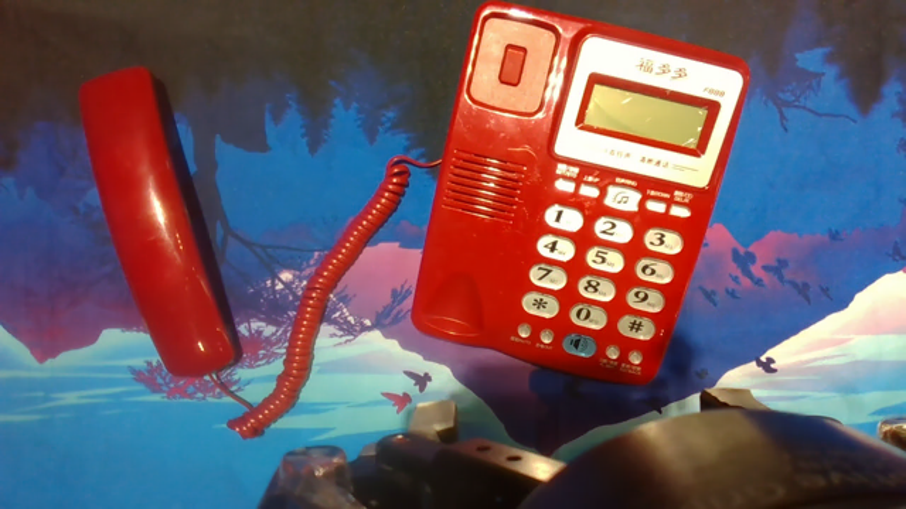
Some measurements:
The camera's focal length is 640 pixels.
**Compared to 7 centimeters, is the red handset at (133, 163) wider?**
No.

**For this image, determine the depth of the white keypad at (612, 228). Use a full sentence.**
Measured from the camera, the white keypad at (612, 228) is 38.1 centimeters away.

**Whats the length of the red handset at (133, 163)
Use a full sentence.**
Tip to tip, the red handset at (133, 163) measures about 19.5 centimeters.

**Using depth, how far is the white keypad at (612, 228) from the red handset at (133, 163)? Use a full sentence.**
In the real scene, the white keypad at (612, 228) and the red handset at (133, 163) are separated by 29.1 centimeters, point to point.

